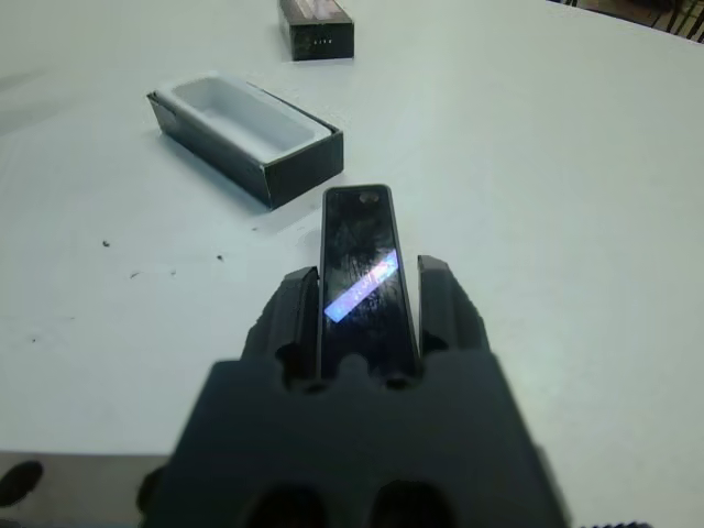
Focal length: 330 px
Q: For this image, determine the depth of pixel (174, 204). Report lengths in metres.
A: 0.188 metres.
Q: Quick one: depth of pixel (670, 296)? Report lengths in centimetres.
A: 16.0 centimetres.
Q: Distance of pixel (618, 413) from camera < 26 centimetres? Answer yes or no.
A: Yes.
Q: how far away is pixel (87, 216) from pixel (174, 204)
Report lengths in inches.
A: 1.8 inches.
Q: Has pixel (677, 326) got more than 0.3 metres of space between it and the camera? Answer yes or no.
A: No.
